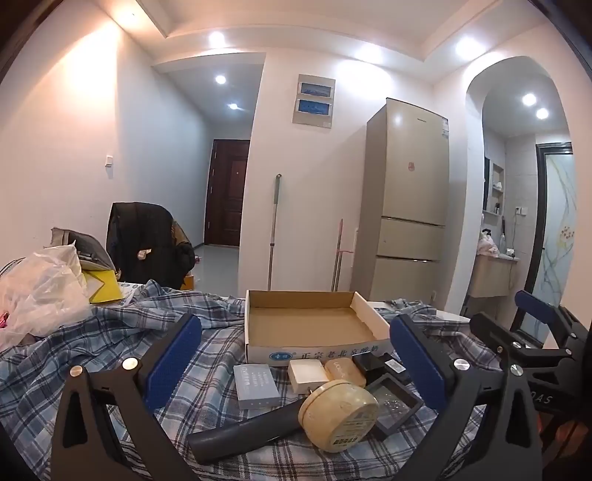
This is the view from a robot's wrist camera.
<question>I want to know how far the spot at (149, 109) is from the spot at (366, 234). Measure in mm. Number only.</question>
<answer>2539</answer>
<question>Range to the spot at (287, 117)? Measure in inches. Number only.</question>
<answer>64.7</answer>
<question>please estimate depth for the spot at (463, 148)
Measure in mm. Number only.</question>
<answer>1357</answer>
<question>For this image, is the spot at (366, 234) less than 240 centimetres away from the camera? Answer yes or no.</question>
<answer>Yes.</answer>
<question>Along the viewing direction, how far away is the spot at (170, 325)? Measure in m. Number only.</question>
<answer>0.305</answer>
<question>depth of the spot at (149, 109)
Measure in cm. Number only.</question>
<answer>172.6</answer>
